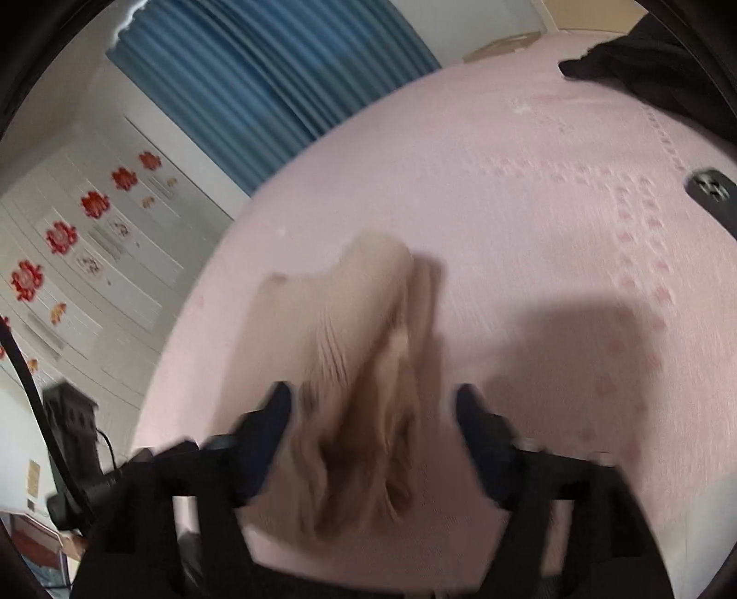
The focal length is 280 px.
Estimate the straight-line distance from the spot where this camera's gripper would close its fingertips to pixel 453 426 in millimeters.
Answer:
53

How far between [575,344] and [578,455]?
0.06 metres

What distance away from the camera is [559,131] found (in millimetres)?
233

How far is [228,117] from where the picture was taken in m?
1.58

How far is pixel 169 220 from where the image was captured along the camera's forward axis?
1.70m

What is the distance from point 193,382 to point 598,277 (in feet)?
1.85

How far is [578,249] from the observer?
153 mm

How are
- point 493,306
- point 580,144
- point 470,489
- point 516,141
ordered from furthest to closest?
point 516,141 > point 580,144 > point 493,306 > point 470,489

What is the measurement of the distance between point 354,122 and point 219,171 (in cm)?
163.8

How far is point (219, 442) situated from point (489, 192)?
28.4 cm

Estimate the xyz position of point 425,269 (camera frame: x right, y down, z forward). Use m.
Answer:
(0.044, -0.037, 0.232)

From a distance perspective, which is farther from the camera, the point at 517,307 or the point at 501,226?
the point at 501,226

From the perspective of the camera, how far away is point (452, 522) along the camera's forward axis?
0.361 feet

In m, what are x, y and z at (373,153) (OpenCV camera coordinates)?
(0.002, -0.340, 0.539)

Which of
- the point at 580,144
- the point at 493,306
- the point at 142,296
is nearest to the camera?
the point at 493,306

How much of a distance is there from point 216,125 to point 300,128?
27.50 inches

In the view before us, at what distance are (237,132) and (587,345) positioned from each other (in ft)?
7.88

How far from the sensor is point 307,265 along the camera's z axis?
1.256 feet

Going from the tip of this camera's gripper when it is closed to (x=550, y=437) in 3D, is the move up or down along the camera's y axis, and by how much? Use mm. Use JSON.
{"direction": "down", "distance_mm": 23}

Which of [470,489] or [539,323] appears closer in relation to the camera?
[470,489]

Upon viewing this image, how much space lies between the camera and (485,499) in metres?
0.11

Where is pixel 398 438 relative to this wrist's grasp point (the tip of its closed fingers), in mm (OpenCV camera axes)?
(13, 36, 24)

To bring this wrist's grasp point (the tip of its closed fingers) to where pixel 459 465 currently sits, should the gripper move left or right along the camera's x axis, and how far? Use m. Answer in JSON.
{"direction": "right", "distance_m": 0.044}

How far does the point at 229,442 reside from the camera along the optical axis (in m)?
0.07

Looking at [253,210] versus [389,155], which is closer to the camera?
[389,155]

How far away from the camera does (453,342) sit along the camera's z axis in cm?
17.8

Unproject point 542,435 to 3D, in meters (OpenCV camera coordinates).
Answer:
(0.082, 0.059, 0.112)
